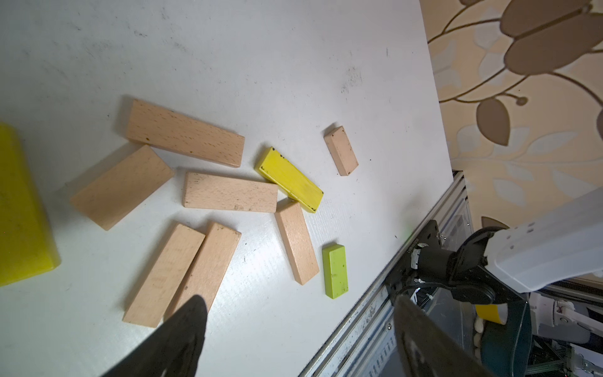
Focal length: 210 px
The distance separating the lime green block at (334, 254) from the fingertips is 19 cm.
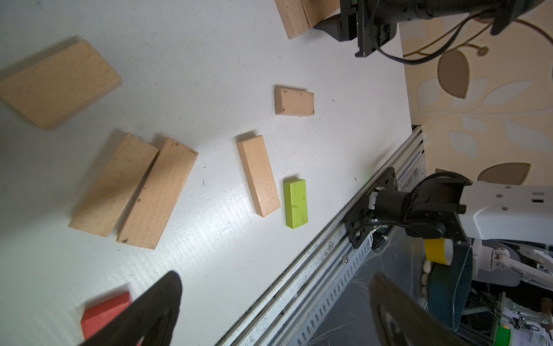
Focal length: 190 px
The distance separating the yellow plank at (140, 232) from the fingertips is 13 cm.
